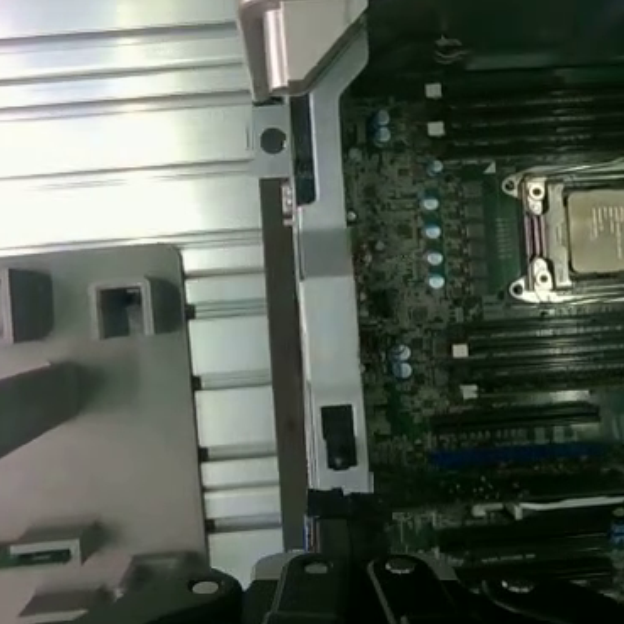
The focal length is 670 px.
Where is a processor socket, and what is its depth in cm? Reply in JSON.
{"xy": [601, 222], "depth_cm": 35.4}
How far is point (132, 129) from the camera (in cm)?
37.6
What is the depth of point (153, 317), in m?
0.33
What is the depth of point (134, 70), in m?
0.38
